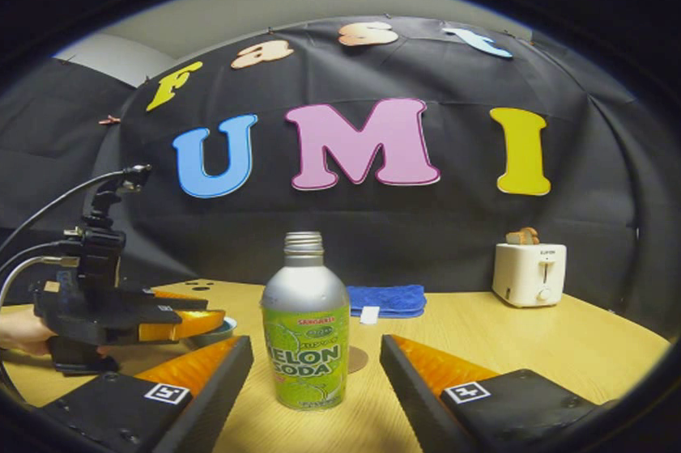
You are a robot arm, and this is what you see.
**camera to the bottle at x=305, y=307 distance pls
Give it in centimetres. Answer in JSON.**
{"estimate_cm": 16.7}

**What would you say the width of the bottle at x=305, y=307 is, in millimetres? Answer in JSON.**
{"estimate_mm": 63}

